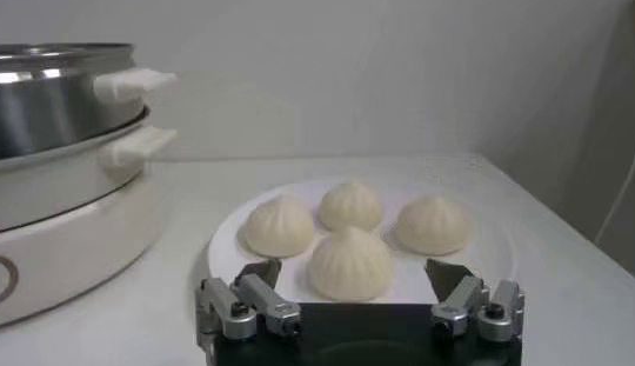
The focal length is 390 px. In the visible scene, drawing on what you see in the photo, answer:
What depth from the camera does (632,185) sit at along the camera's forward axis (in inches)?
29.79

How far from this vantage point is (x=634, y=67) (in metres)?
0.679

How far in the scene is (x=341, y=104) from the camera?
2.293 ft

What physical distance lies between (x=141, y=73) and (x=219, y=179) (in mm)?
292

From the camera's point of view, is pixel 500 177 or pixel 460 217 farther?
pixel 500 177

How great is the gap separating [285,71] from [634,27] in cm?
62.6

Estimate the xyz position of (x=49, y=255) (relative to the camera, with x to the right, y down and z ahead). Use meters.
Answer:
(-0.230, 0.063, 0.341)

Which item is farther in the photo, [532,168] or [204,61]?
[532,168]

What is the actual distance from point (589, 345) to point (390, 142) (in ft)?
1.584

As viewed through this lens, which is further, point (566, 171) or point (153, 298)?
point (566, 171)

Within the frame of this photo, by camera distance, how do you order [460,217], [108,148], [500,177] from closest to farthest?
[108,148], [460,217], [500,177]

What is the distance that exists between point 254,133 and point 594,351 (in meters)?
0.586

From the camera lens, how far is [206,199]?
0.577 metres

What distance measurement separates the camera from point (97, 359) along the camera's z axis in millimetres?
313

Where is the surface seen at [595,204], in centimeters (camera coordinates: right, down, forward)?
(60.2, 4.6, 79.9)

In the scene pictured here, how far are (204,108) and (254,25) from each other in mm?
173

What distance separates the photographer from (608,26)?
25.47 inches

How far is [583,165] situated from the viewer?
762 mm

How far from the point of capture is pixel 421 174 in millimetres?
640

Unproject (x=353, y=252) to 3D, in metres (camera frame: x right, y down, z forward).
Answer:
(0.033, 0.063, 0.349)

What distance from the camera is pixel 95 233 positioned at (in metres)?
0.365

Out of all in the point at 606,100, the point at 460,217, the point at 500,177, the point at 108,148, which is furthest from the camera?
the point at 606,100

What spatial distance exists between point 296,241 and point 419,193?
0.218 meters
